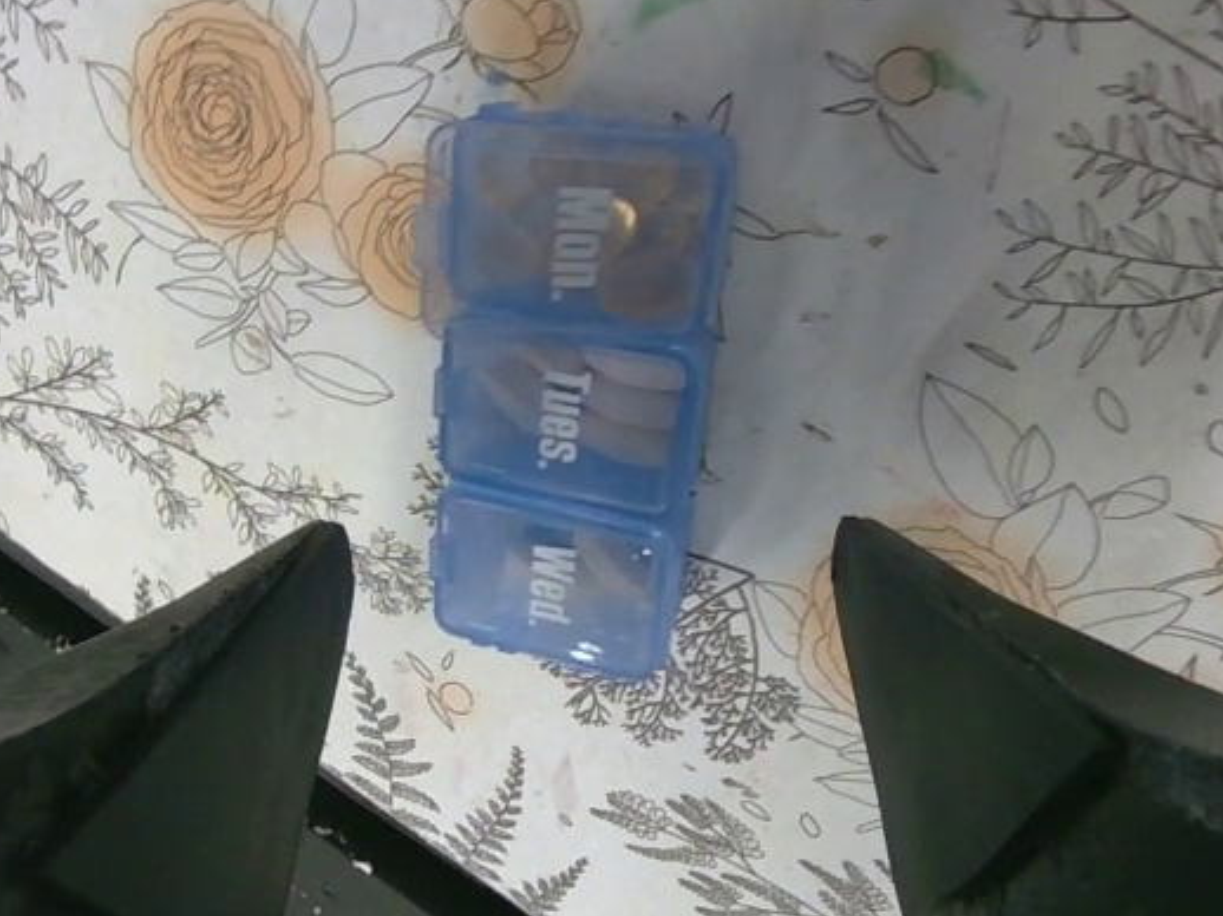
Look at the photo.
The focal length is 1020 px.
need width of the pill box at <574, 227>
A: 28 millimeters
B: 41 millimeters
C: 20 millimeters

B

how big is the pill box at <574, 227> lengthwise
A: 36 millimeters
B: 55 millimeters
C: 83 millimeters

C

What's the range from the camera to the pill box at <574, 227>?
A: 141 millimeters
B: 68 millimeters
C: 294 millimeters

A

